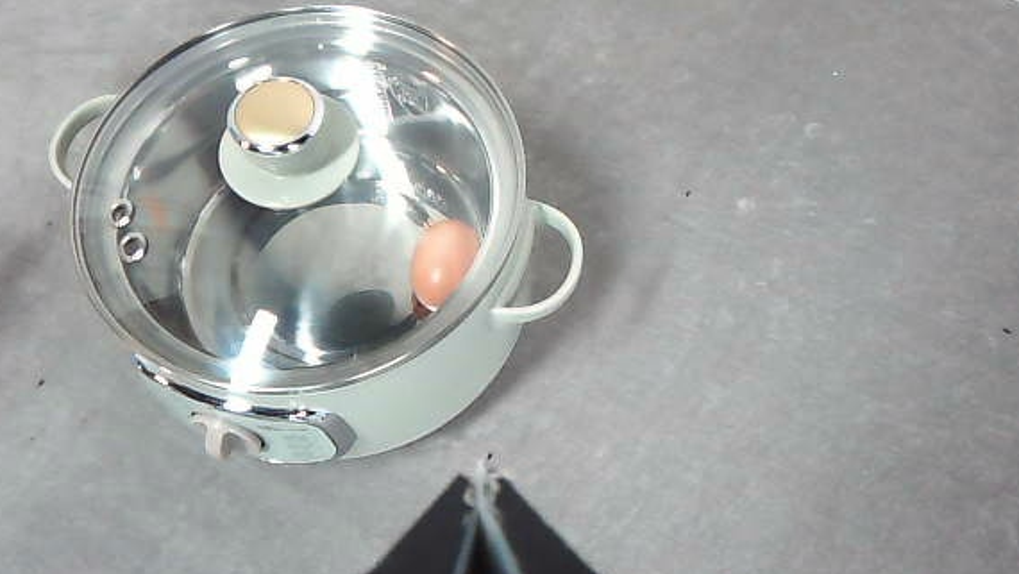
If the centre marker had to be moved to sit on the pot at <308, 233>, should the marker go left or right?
left
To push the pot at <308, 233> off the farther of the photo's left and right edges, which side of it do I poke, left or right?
left
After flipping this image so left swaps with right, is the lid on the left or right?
right
